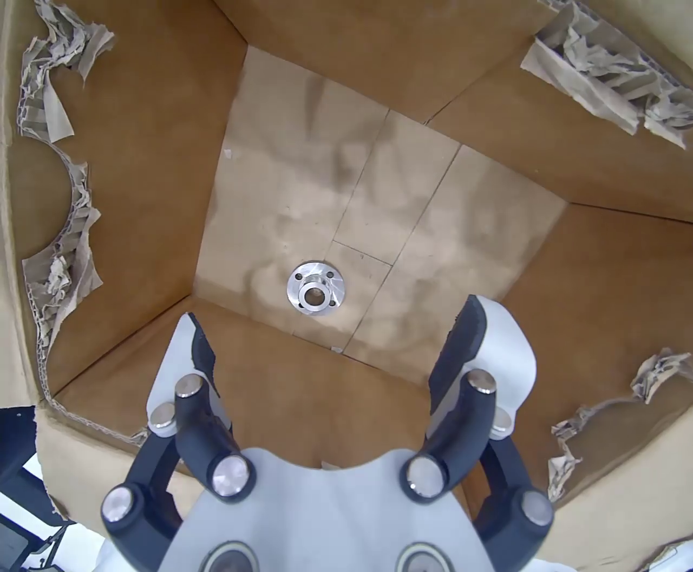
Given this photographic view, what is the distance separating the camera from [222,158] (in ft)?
0.734

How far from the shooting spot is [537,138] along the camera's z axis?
137 millimetres

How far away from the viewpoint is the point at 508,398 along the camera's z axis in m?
0.079

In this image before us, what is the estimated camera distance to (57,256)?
11.9cm

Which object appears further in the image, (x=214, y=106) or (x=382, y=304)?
(x=382, y=304)

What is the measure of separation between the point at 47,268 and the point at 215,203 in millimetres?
141

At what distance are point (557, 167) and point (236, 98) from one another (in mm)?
241

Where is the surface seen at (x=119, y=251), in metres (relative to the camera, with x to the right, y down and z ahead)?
(-0.135, -0.022, 0.157)

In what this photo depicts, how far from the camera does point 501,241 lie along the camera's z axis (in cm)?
23.5

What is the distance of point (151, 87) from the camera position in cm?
12.7

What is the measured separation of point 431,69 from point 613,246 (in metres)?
0.165

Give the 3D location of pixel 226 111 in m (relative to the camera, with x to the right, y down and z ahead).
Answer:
(-0.091, -0.141, 0.203)

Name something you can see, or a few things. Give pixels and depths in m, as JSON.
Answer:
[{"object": "metal flange", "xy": [316, 286], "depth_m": 0.253}, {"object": "box", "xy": [135, 189], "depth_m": 0.148}]

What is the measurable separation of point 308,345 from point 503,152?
0.803 feet

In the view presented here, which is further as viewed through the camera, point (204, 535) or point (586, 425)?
point (586, 425)

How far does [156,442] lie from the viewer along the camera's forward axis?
0.249 feet

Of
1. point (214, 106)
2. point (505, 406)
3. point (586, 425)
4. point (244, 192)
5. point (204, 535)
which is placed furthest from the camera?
point (244, 192)

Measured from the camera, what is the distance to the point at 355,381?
27.2cm
